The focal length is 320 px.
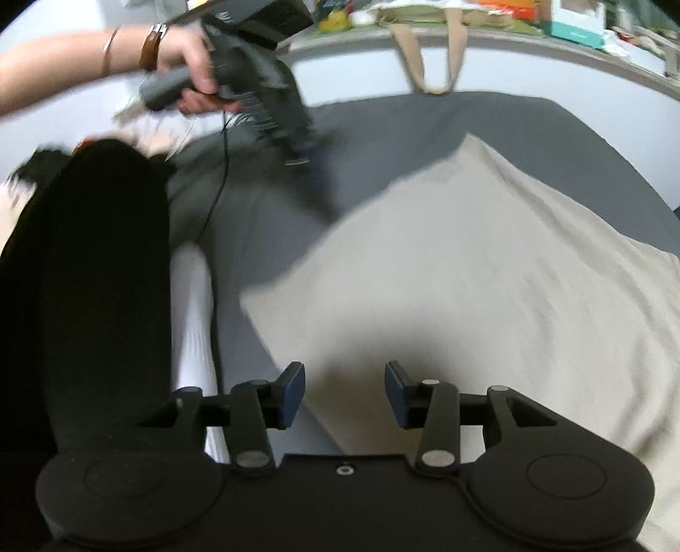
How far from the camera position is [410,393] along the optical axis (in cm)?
9.9

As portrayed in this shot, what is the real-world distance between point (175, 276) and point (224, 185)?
21.7 centimetres

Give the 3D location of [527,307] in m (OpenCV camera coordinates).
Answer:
(0.152, 0.008, 0.230)

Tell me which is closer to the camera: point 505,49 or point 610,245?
point 610,245

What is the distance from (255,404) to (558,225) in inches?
13.19

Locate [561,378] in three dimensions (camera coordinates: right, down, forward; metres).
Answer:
(0.162, 0.059, 0.190)

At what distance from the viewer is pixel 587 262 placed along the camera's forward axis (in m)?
0.24

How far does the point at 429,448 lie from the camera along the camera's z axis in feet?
0.20

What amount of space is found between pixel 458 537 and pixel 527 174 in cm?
42.0

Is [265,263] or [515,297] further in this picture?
[265,263]

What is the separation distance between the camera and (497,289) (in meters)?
0.25

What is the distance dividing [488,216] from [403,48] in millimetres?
395

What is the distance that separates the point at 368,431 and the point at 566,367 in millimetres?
155

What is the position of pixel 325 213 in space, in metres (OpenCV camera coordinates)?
(-0.019, -0.095, 0.352)

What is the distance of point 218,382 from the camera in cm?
25.3

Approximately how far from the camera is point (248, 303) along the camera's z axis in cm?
29.5

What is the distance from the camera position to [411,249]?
0.29 m

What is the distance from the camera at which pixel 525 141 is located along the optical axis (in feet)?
1.27

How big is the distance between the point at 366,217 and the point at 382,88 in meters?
0.40

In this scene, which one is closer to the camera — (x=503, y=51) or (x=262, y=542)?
(x=262, y=542)

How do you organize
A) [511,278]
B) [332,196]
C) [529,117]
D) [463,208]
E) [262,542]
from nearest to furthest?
[262,542] → [511,278] → [463,208] → [332,196] → [529,117]

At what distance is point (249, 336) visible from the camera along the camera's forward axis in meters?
0.28

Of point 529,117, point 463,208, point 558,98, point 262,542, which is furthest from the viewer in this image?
point 558,98
